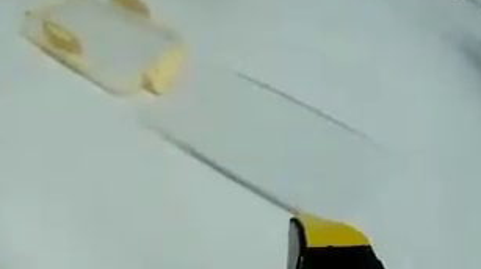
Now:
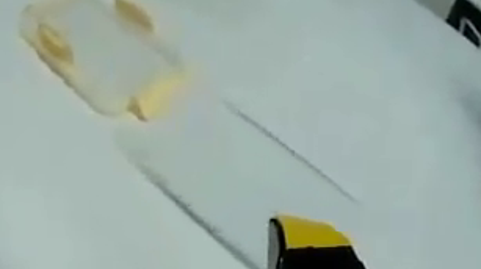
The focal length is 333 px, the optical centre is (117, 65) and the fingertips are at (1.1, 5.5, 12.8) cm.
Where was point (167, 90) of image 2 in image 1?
[174, 65]
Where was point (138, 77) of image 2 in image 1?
[145, 58]
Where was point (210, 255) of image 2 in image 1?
[242, 202]
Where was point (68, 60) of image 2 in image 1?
[76, 51]
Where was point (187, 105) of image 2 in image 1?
[194, 76]
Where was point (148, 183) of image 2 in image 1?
[171, 148]
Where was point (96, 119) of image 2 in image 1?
[111, 100]
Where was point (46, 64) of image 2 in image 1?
[53, 59]
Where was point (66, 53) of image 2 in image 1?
[74, 46]
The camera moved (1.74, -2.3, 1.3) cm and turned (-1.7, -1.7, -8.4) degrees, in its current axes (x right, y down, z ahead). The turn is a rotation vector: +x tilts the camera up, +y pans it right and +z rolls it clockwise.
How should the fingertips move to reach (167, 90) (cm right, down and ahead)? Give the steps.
In image 1: (174, 65)
Lens distortion: small
Corrected for the turn = (174, 65) rotated by (1.7, 1.7, 8.4) degrees = (184, 64)
Disparity in y = 64 - 90 = -26 px
Pixels from centre = 64 - 65 = -1 px
Depth = (focal length · move down - pixels from centre · move ahead) / disparity = (333 · (-2.3) - (-1) · 1.3) / (-26) = (-765.9 - (-1.3)) / (-26) = -764.6 / (-26) = 29.4 cm
Right of the camera = (x - centre x) · depth / focal length = (167 - 117) · 29.4 / 333 = 4.4 cm
Down from the camera = (y - centre y) · depth / focal length = (90 - 65) · 29.4 / 333 = 2.2 cm
From the fingertips = (right, down, depth) - fingertips = (4.4, 2.2, 29.4) - (1.1, 5.5, 12.8) = (3.3, -3.3, 16.6) cm
Is that point where the fingertips would close? no
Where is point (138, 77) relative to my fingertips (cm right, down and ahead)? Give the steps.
In image 1: (145, 58)
Lens distortion: small
Corrected for the turn = (145, 58) rotated by (1.7, 1.7, 8.4) degrees = (156, 53)
Disparity in y = 53 - 77 = -24 px
Pixels from centre = 53 - 65 = -12 px
Depth = (focal length · move down - pixels from centre · move ahead) / disparity = (333 · (-2.3) - (-12) · 1.3) / (-24) = (-765.9 - (-15.6)) / (-24) = -750.3 / (-24) = 31.3 cm
Right of the camera = (x - centre x) · depth / focal length = (138 - 117) · 31.3 / 333 = 2.0 cm
Down from the camera = (y - centre y) · depth / focal length = (77 - 65) · 31.3 / 333 = 1.1 cm
From the fingertips = (right, down, depth) - fingertips = (2.0, 1.1, 31.3) - (1.1, 5.5, 12.8) = (0.9, -4.4, 18.5) cm
Is that point where the fingertips would close? no
